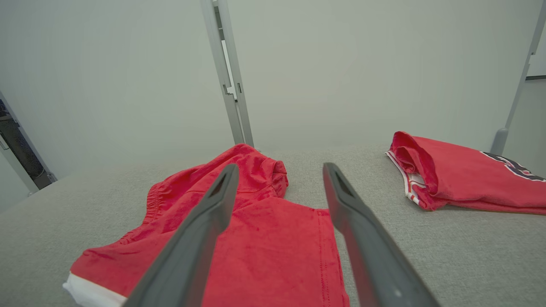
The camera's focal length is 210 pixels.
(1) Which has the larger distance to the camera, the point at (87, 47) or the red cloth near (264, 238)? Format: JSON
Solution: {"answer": "point at (87, 47)"}
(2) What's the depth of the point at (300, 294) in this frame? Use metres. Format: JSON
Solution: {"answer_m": 0.200}
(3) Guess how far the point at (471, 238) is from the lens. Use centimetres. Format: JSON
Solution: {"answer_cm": 23.1}
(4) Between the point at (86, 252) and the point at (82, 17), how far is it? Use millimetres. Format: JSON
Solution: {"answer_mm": 879}
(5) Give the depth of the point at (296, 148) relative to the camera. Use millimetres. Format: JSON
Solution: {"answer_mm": 838}
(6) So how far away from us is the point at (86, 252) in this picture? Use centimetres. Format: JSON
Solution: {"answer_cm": 22.2}
